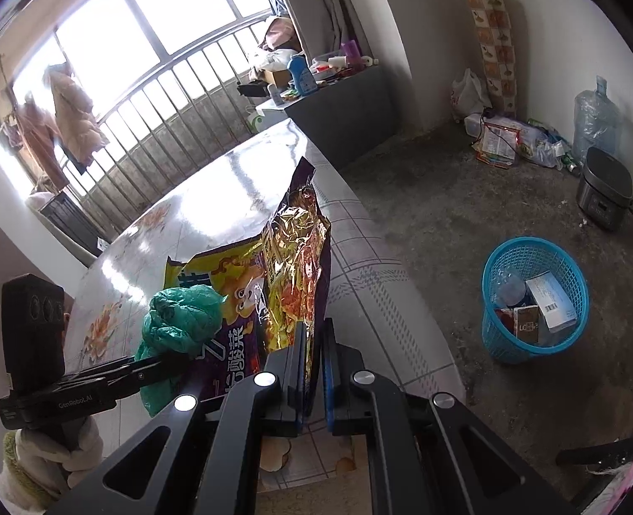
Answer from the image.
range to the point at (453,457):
44 mm
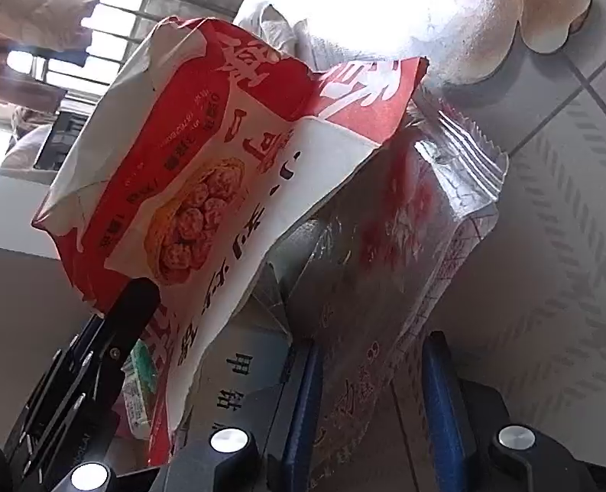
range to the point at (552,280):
98 mm
